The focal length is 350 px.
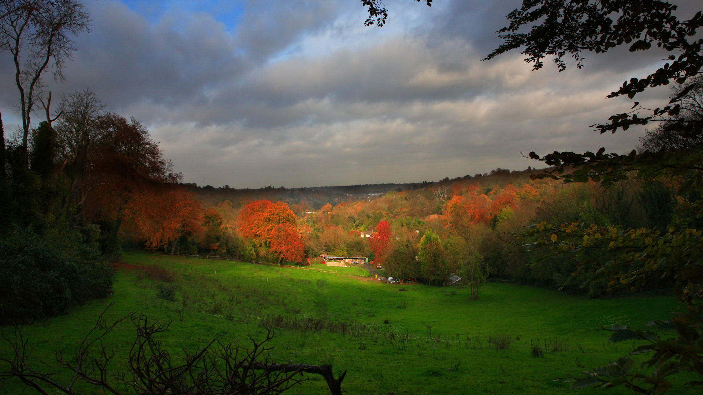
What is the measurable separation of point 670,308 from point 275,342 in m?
21.7

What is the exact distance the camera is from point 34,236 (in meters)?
11.9

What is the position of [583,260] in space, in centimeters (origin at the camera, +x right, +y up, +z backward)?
(183, -50, -279)

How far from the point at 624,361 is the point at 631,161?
1.23m

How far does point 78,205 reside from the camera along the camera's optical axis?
72.3 feet

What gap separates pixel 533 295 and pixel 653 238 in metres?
35.9

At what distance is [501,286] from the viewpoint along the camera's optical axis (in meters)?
41.3

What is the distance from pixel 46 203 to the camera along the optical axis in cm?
1652

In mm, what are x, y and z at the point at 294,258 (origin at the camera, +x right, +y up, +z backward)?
(-8077, -8593, -49750)

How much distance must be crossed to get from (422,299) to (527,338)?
63.4 feet

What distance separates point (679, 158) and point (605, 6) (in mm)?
2848

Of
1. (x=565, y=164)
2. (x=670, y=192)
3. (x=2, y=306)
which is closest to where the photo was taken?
(x=565, y=164)

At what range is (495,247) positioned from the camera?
4594 cm

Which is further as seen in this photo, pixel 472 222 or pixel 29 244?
pixel 472 222

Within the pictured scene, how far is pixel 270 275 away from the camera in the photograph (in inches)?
1448

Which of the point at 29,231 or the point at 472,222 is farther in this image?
the point at 472,222

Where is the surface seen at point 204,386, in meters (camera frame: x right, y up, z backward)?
(-1.09, -1.40, -2.61)

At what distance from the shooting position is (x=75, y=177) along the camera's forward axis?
21.5m

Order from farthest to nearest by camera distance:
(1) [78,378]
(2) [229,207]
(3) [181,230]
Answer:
(2) [229,207]
(3) [181,230]
(1) [78,378]

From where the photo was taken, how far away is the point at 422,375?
839 cm

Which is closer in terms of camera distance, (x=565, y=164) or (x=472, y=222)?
(x=565, y=164)

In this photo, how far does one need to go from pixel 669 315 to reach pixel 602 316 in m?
4.14

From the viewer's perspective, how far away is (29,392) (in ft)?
20.0
